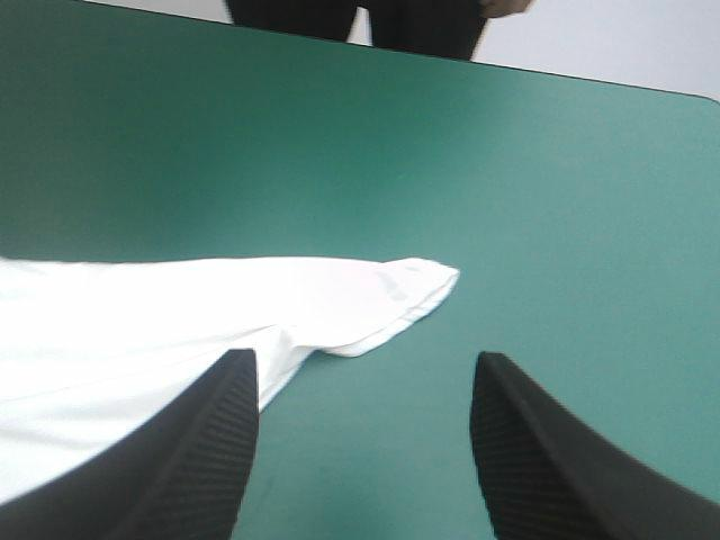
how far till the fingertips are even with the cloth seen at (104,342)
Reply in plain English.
In the gripper's forward direction, the gap from the tips to the cloth seen at (104,342) measures 25.6 cm.
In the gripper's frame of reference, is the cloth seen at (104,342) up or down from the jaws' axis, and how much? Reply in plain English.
For the arm to point straight at the cloth seen at (104,342), its up/down shift in the gripper frame is 14.0 cm down.
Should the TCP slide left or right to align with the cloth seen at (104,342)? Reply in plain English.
In the photo, the cloth seen at (104,342) is found to the left of the gripper.
